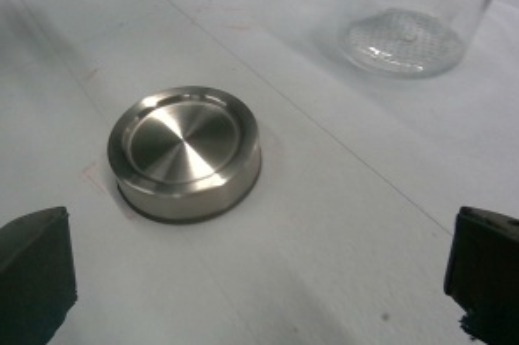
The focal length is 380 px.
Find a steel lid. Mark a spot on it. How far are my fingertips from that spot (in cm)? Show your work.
Where the fingertips would meet: pixel (253, 219), depth ≈ 11.2 cm
Steel lid: pixel (184, 149), depth ≈ 17.7 cm
Forward = object depth - fingertip depth = 17.7 - 11.2 = 6.5 cm
Right of the fingertips ≈ -2.7 cm
Down from the fingertips ≈ -2.9 cm
Straight-line distance = sqrt(forward^2 + right^2 + down^2) = sqrt(6.5^2 + (-2.7)^2 + (-2.9)^2) = 7.6 cm
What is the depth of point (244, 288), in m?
0.15
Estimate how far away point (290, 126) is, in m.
0.20
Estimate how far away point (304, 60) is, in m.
0.24
